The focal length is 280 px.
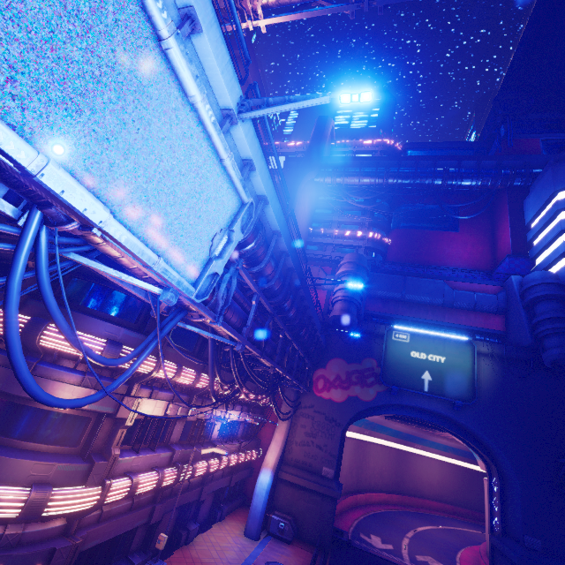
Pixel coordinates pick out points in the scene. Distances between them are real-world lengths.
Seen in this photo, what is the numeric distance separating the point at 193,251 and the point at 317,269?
29.2m

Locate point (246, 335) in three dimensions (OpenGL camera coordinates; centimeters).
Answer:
(-146, -218, -1154)

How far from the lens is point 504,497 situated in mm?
22766

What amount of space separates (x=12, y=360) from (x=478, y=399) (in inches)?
1178

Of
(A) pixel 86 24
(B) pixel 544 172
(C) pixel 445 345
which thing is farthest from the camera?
(B) pixel 544 172

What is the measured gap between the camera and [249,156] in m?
8.27

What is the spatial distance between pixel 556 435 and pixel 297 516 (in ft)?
69.8

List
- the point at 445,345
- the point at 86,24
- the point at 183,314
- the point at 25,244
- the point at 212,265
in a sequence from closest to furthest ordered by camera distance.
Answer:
the point at 86,24, the point at 25,244, the point at 212,265, the point at 183,314, the point at 445,345

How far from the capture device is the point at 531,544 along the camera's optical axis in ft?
64.3

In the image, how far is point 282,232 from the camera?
38.2 ft

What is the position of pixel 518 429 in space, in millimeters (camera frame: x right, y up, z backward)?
(18835, -11723, -22531)

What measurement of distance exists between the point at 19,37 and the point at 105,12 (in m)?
1.16

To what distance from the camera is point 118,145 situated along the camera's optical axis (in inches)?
165

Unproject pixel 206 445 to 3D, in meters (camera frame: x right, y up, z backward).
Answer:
(-4.98, -10.63, -18.44)

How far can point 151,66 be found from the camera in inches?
169

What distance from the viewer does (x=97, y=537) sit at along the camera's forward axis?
35.8 ft

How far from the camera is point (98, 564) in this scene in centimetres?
1195

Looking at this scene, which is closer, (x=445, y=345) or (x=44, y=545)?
(x=44, y=545)

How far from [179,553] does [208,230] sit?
1962cm

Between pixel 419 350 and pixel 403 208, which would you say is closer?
pixel 419 350

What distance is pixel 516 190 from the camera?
38.2 meters

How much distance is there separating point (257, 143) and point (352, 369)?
941 inches
